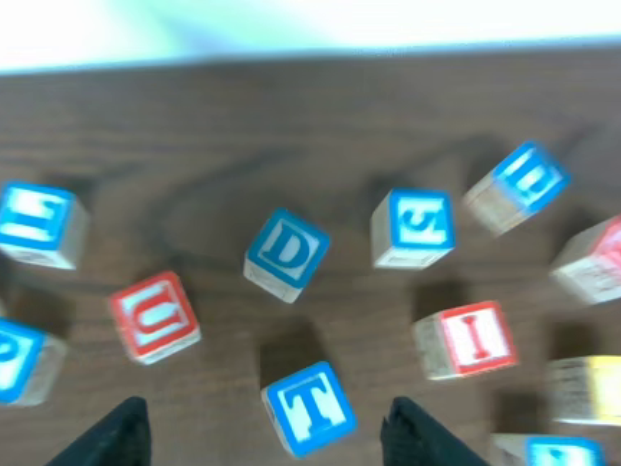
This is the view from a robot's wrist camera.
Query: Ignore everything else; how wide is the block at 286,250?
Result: approximately 0.030 m
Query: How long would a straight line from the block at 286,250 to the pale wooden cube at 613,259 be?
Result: approximately 0.156 m
